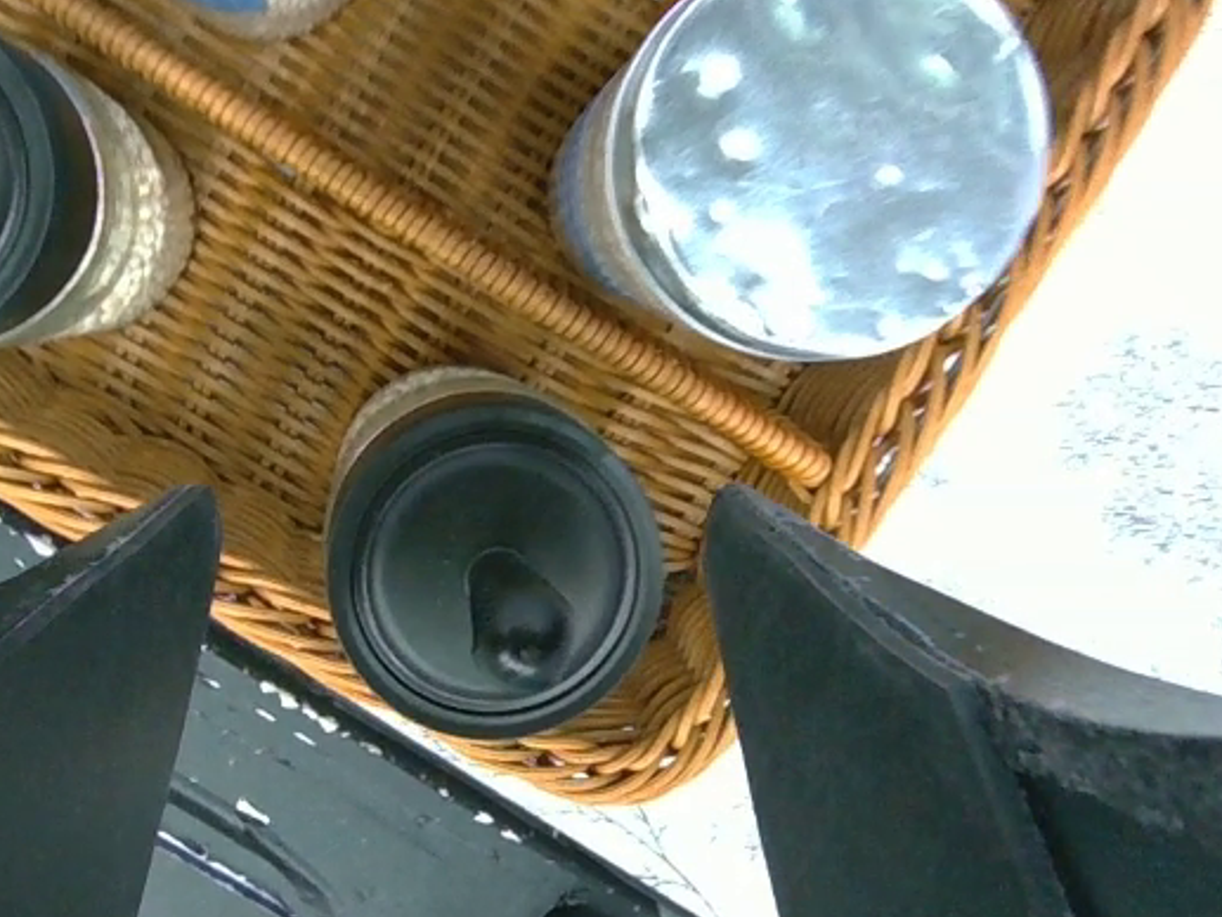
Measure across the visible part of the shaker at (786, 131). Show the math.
Actual span: about 5.8 cm
Edges: (658, 23), (980, 294)
Apparent span = sqrt((980 - 658)^2 + (294 - 23)^2) = 421 px
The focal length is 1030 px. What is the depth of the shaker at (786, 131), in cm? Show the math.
Distance = focal length * actual span / apparent span = 1030 * 5.8 / 421 = 14.2 cm
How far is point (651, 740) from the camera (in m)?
0.250
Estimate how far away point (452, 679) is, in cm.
17.8
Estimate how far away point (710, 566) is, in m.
0.146
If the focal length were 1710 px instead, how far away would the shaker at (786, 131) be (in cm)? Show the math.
Distance = focal length * actual span / apparent span = 1710 * 5.8 / 421 = 23.6 cm
